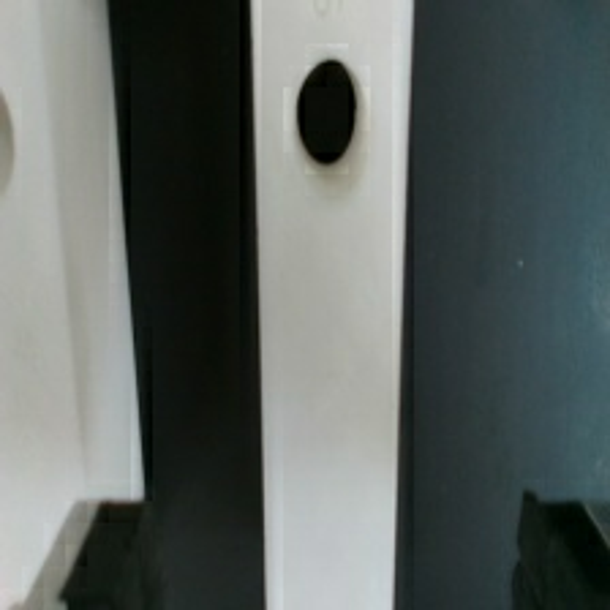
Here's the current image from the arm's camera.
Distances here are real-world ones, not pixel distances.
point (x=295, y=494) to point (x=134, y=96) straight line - 7.1 cm
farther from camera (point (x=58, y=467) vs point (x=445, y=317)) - point (x=445, y=317)
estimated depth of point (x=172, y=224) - 11.9 cm
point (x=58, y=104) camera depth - 9.3 cm
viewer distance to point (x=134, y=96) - 11.4 cm
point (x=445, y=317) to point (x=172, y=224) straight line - 7.8 cm
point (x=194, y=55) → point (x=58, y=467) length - 6.6 cm
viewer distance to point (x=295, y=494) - 9.9 cm
